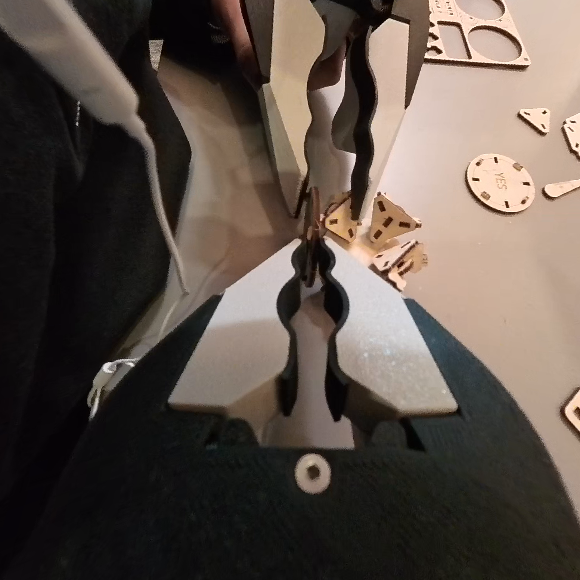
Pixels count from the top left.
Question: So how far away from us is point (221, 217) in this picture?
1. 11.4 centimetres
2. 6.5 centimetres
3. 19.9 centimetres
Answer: 3

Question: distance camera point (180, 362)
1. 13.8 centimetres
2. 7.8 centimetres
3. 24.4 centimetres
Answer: 2

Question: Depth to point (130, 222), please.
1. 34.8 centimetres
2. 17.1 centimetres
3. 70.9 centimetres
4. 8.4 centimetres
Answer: 2

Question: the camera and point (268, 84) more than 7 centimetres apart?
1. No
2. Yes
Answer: 2

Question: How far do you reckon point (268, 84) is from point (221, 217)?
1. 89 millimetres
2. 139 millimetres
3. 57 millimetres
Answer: 1

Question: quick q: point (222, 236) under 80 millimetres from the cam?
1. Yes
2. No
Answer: 2

